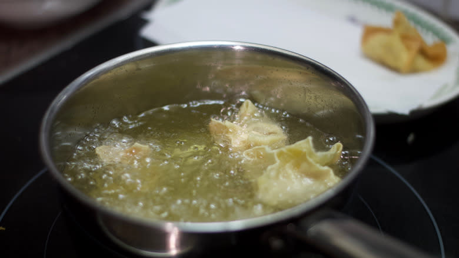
the pot rim at (220,224) depth value - 0.245 m
the pot rim at (220,224) length estimate - 0.147 m
the fried wonton at (292,172) distance to camera - 0.303 m
d(the crispy wonton wrapper at (402,47), the pot rim at (220,224)) - 0.284 m
